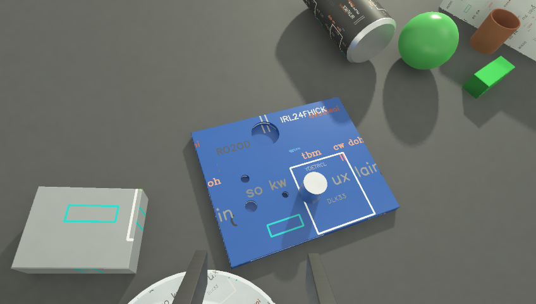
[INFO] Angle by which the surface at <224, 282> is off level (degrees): 29°
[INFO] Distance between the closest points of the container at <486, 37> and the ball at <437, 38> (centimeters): 6.5 cm
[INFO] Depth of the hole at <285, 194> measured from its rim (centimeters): 0.6 cm
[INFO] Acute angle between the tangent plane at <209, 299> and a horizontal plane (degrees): 3°
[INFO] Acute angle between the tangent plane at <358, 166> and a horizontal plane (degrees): 0°
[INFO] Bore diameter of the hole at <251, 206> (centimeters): 1.2 cm
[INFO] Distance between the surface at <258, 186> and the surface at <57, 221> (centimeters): 17.0 cm
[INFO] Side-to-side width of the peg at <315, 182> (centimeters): 2.2 cm
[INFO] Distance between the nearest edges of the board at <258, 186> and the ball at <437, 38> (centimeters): 10.4 cm
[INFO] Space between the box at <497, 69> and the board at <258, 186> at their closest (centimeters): 16.9 cm
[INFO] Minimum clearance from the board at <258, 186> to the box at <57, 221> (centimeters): 5.4 cm
